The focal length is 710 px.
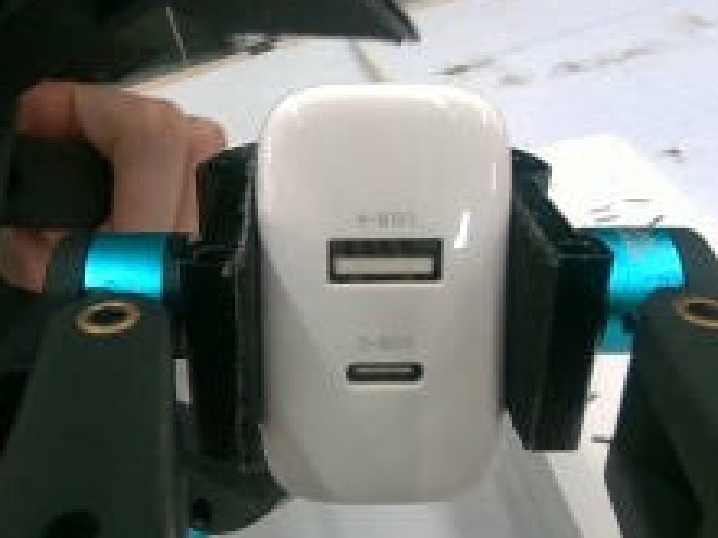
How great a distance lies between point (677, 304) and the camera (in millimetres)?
80

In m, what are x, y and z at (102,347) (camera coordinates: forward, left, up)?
(0.070, 0.026, -0.008)

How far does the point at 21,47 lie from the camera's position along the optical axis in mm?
122

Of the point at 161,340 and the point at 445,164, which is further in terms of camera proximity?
the point at 445,164

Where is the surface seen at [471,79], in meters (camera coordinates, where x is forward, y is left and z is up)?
(0.448, -0.070, 0.119)

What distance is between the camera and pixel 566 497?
0.559ft

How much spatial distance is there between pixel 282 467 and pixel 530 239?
0.151ft

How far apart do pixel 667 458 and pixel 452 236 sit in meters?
0.036

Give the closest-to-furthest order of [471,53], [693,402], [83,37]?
[693,402] < [83,37] < [471,53]

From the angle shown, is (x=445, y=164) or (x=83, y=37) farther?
(x=83, y=37)

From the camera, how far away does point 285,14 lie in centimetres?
10.9

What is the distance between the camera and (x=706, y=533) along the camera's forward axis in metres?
0.065

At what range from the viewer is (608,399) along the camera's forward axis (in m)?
0.192

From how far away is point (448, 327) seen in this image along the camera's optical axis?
9.7 cm

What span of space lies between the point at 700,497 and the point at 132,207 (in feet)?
0.452

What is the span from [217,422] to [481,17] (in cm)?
50.9

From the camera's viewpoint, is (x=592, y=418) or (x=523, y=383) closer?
(x=523, y=383)

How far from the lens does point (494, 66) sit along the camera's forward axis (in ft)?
1.503

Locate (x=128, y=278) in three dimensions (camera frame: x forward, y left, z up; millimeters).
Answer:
(89, 29, -1)

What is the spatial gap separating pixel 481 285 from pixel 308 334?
24mm

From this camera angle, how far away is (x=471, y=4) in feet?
1.858

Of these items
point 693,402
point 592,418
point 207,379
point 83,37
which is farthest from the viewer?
point 592,418

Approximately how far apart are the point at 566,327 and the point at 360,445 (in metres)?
0.032
